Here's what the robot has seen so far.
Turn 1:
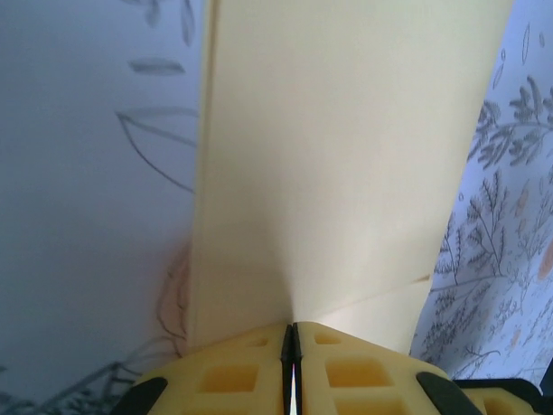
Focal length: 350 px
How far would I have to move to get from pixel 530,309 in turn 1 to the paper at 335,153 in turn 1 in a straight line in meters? It's about 0.263m.
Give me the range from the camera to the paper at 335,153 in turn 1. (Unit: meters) It's about 0.084m away.
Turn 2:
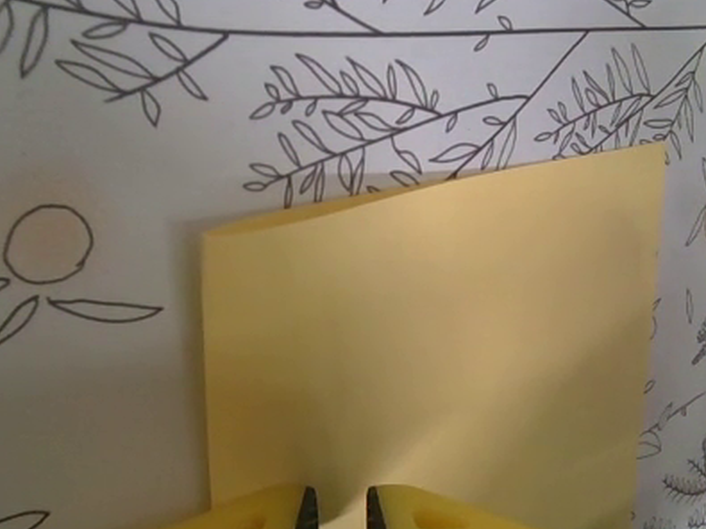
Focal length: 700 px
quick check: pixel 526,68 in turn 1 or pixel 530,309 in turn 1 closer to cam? Pixel 526,68 in turn 1 is in front.
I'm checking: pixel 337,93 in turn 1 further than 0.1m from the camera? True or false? False
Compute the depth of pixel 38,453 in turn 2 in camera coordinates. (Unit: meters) Roughly 0.071m.
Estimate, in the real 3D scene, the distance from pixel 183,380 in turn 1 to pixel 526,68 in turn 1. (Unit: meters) About 0.155m apart.
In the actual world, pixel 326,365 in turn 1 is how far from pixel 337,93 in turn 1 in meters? It's about 0.057m.
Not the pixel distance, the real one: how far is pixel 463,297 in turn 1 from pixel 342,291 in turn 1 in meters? I'd say 0.095m.
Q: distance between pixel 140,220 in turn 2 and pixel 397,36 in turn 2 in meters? roughly 0.040m
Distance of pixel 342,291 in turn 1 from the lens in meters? The depth is 0.103m.
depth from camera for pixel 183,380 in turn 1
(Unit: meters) Roughly 0.063m.
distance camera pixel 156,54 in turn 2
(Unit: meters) The depth is 0.070m.
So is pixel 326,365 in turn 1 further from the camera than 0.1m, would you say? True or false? False
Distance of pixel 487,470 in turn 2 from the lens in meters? The depth is 0.117m.
